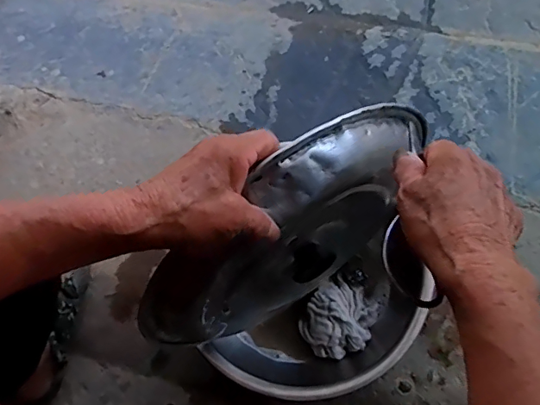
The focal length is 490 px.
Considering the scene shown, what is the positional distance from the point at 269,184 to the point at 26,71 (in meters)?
0.66

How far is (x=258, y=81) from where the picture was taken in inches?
31.83

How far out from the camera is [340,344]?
2.015ft

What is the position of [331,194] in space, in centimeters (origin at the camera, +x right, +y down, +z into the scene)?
(5.2, -0.7, 41.0)

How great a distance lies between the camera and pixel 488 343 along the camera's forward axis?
252 millimetres

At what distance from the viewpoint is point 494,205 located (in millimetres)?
306

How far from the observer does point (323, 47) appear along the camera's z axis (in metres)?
0.84

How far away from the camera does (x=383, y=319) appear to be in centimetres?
62.6

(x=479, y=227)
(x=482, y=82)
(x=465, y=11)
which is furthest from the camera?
(x=465, y=11)

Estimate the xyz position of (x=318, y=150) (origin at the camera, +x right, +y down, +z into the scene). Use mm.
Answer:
(38, -41, 381)

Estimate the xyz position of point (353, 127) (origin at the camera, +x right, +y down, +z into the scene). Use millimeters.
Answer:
(69, -62, 401)

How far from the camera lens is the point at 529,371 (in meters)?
0.24

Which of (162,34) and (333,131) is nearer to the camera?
(333,131)

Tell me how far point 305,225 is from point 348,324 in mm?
226

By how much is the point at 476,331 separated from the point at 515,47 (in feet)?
2.42

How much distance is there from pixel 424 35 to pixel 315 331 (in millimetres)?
548

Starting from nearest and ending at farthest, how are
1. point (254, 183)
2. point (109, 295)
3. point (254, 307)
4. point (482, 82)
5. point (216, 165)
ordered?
point (216, 165)
point (254, 183)
point (254, 307)
point (109, 295)
point (482, 82)

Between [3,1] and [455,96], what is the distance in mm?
831

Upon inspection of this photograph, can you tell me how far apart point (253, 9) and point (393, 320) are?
0.61 m

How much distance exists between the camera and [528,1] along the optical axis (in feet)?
2.86

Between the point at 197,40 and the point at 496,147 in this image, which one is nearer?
the point at 496,147

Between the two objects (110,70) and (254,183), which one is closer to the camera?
(254,183)

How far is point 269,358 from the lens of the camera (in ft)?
2.09
